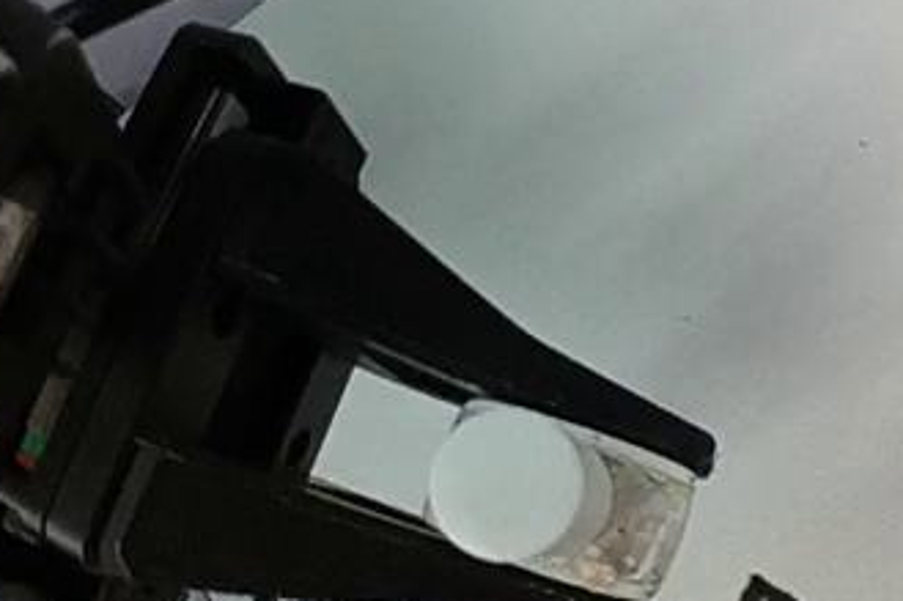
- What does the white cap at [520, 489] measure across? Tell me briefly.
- Something like 2.5 cm.
